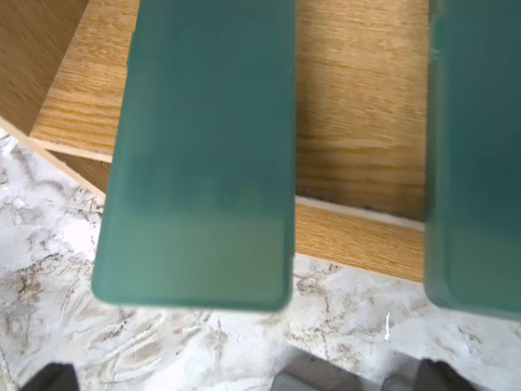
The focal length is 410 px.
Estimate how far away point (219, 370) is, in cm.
30.4
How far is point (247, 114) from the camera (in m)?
0.156
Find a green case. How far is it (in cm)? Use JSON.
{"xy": [198, 211], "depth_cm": 14.4}
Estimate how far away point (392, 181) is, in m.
0.166
